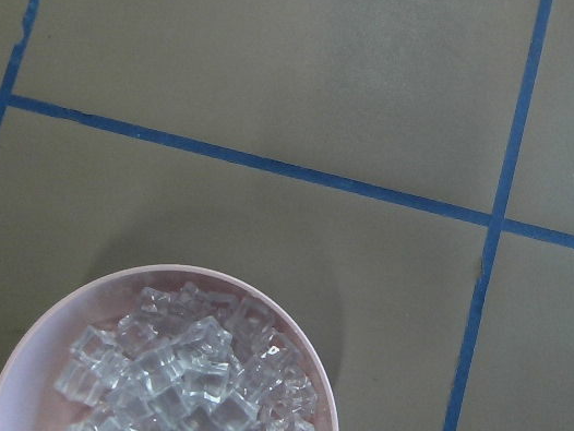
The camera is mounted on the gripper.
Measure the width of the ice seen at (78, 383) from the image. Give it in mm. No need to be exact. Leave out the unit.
30
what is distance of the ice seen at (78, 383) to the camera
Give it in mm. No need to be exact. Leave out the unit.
334
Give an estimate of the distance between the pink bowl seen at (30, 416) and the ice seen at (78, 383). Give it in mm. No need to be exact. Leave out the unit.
32
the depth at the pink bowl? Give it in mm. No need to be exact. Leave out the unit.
317
